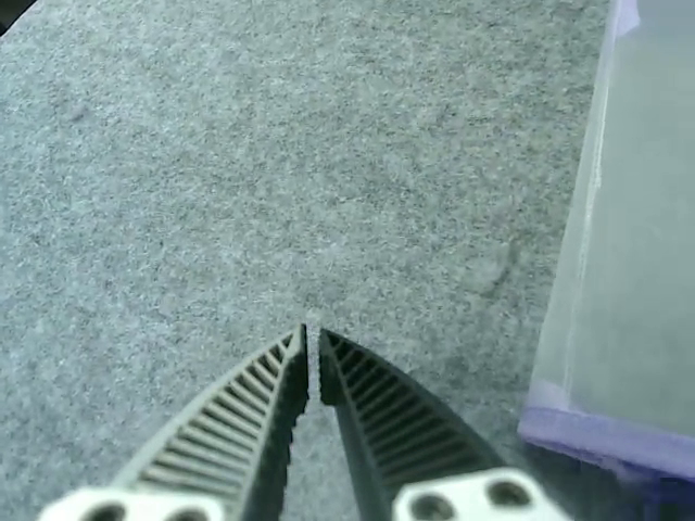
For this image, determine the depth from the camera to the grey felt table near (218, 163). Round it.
roughly 0.24 m
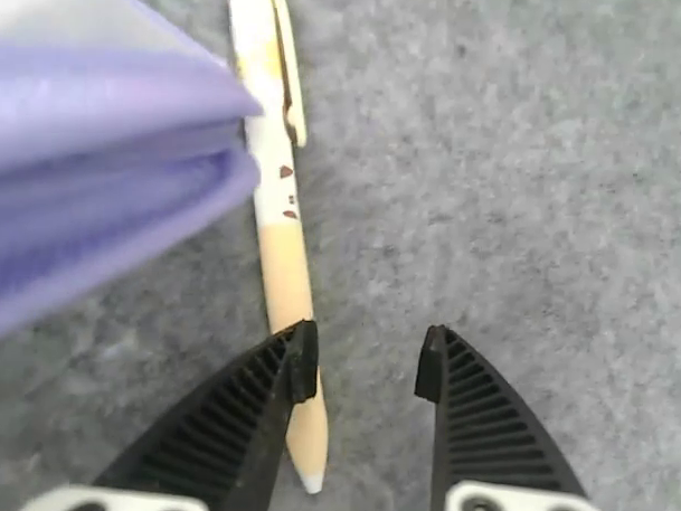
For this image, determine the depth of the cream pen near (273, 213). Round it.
roughly 0.13 m
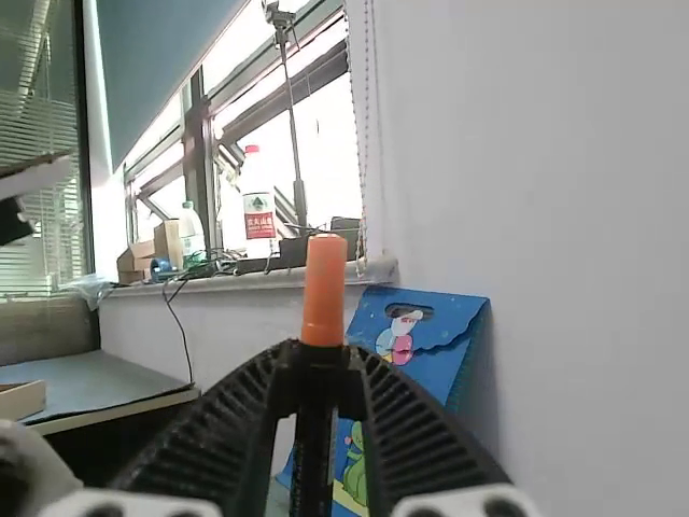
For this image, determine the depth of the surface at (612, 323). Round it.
roughly 0.41 m
